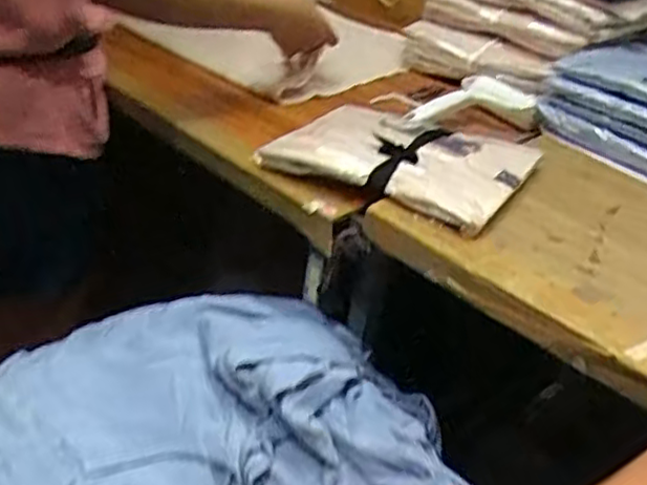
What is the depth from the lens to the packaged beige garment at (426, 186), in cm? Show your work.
Edge pixels: (253, 158), (541, 151)
True size across the line of sight ≈ 31.3 cm
Apparent size = √((541 − 253)² + (158 − 151)²) = 288 px
Focal length ≈ 720 px
Depth = focal length × true size / apparent size = 720 × 31.3 / 288 = 78.2 cm
